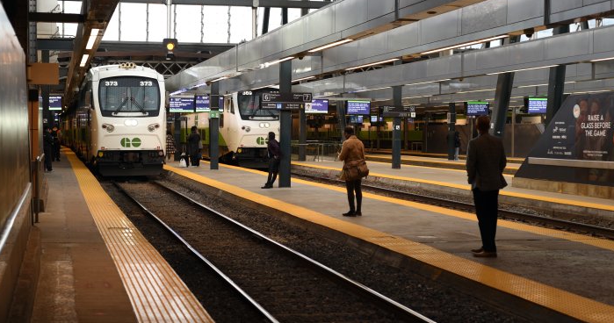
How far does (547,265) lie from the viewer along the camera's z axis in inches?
364

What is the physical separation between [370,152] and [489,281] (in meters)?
52.3

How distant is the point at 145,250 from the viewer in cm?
1071

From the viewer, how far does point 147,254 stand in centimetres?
1032

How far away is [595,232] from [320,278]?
6.27 m

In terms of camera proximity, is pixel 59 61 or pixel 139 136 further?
pixel 59 61

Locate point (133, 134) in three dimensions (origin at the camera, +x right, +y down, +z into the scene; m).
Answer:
(-5.61, -0.87, 25.39)

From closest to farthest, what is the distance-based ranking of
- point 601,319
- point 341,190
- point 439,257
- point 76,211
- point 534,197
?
point 601,319 → point 439,257 → point 76,211 → point 534,197 → point 341,190

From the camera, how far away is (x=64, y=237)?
38.4ft

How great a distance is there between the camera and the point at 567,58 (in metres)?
20.1

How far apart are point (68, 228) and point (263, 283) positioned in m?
4.81

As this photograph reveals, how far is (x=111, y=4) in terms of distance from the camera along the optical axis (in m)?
12.8

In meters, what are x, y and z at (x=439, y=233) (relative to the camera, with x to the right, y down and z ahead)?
(2.07, 1.12, 12.26)

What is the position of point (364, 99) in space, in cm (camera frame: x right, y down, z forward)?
(293, -318, 4021)

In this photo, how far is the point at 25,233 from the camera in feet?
23.2

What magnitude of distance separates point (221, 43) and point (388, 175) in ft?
119

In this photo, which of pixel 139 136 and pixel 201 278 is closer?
pixel 201 278

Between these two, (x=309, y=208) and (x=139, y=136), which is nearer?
(x=309, y=208)

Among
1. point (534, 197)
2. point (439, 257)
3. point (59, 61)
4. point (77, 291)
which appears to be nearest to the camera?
point (77, 291)

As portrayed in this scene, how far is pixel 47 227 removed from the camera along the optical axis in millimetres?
12763

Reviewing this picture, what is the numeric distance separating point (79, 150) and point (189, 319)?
3080cm

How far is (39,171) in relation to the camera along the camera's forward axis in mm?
14730

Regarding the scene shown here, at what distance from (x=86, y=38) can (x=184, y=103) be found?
63.6 feet
